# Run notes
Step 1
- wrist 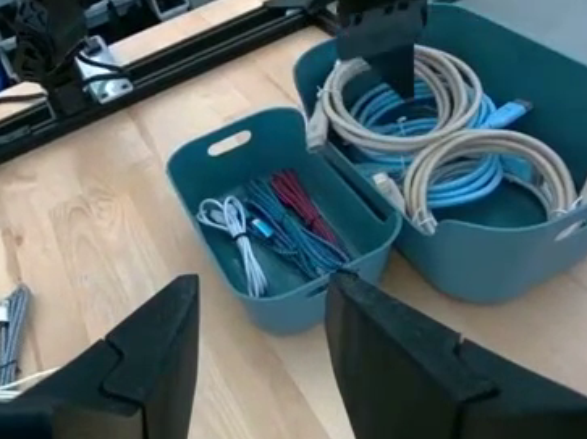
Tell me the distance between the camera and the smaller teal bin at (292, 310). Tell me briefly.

Depth: 407 mm.

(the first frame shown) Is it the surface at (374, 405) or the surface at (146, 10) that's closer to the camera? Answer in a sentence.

That's the surface at (374, 405).

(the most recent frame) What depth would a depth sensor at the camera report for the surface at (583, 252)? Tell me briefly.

Roughly 438 mm from the viewpoint.

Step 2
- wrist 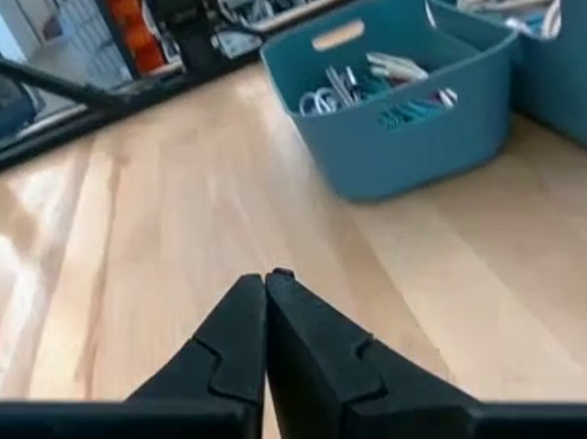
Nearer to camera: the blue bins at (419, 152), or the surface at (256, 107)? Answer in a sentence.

That's the blue bins at (419, 152).

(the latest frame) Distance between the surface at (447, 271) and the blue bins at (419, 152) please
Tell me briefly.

~81 mm

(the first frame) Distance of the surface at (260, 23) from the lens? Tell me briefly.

Estimated at 774 mm.

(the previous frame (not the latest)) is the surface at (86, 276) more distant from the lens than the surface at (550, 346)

Yes.

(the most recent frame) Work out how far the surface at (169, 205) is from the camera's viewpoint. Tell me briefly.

About 458 mm from the camera.

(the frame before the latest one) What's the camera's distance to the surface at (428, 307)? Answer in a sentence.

It's roughly 455 mm from the lens.

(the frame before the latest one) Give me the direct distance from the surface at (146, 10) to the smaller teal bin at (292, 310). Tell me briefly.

Around 2249 mm, point to point.

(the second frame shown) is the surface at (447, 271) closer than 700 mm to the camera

Yes.

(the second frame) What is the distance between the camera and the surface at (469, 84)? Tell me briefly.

About 319 mm.

